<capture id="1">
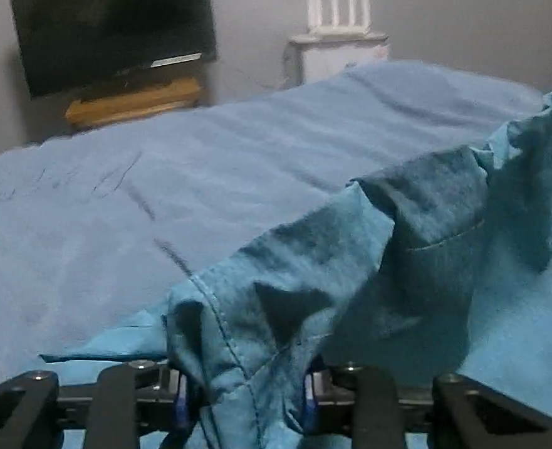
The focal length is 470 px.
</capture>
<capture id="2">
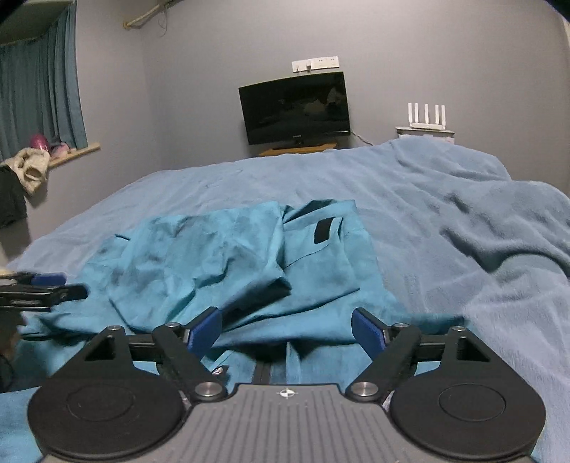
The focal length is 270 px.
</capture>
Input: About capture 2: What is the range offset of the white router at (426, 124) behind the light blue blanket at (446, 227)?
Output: 3.9 feet
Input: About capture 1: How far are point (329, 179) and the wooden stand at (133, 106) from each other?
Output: 3.8 feet
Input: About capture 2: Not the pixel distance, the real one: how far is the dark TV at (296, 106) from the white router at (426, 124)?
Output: 3.1 feet
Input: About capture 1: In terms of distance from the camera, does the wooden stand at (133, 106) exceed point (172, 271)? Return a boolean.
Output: true
